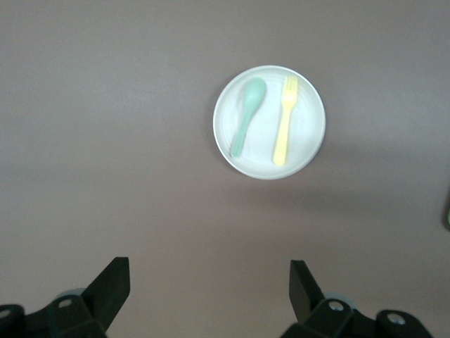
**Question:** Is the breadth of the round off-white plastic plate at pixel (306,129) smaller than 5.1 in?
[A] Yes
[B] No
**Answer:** [B] No

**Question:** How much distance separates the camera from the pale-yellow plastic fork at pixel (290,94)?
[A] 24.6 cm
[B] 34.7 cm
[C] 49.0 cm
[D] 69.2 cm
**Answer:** [C] 49.0 cm

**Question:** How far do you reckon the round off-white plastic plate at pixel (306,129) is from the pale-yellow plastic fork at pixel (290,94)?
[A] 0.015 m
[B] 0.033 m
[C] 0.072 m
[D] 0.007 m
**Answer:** [C] 0.072 m

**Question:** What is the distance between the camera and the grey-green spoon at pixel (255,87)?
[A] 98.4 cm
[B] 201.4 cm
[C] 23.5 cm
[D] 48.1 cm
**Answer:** [D] 48.1 cm

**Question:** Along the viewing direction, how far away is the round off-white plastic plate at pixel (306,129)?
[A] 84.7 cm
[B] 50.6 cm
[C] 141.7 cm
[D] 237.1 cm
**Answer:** [B] 50.6 cm

